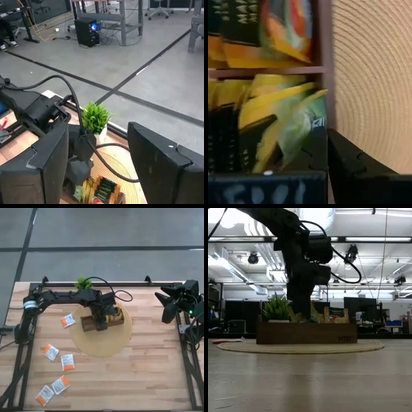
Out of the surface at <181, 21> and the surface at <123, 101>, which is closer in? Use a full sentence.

Between the surface at <123, 101> and the surface at <181, 21>, the nearer to the camera turns out to be the surface at <123, 101>.

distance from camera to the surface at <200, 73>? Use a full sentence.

By my estimate, the surface at <200, 73> is 8.2 feet from the camera.

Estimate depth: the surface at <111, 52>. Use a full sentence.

The range from the camera to the surface at <111, 52> is 11.2 feet.

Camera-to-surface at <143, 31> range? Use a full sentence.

The photo places the surface at <143, 31> at a depth of 13.2 feet.

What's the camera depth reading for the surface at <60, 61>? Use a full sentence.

By my estimate, the surface at <60, 61> is 11.1 feet from the camera.

